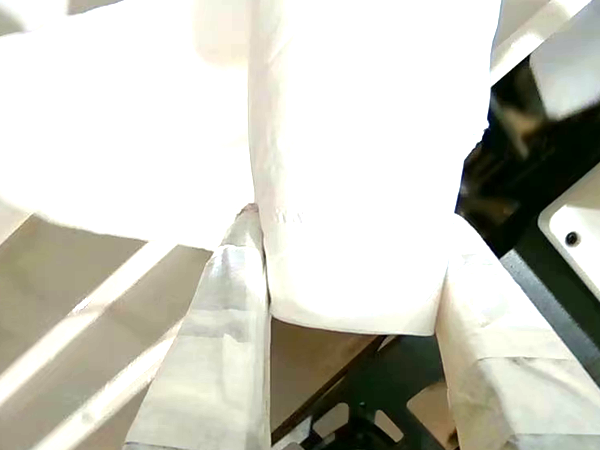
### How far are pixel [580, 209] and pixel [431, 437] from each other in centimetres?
about 19.5cm

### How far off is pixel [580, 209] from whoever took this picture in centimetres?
about 35.1cm

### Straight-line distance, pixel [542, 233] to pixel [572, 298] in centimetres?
about 5.3cm

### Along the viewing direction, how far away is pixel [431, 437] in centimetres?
about 39.1cm

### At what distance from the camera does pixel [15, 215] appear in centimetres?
about 45.0cm

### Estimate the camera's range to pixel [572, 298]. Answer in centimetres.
about 38.1cm

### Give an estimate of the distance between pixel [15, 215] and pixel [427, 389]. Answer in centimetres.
about 36.7cm

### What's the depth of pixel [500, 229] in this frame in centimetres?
about 39.1cm

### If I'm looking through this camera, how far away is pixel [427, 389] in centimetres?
about 38.8cm

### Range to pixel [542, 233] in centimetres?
about 37.6cm

